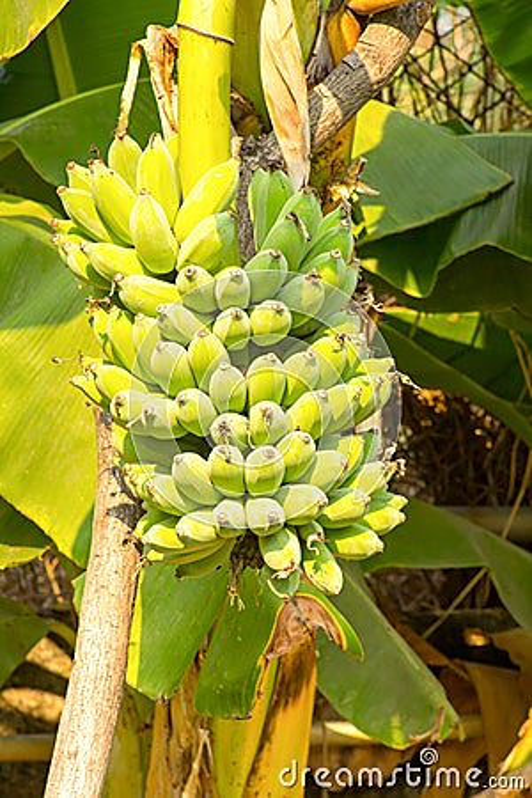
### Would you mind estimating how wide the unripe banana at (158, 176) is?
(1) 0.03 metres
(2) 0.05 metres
2

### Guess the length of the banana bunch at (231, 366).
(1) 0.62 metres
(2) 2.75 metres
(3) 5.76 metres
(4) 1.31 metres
1

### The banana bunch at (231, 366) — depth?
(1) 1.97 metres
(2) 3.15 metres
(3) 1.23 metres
1

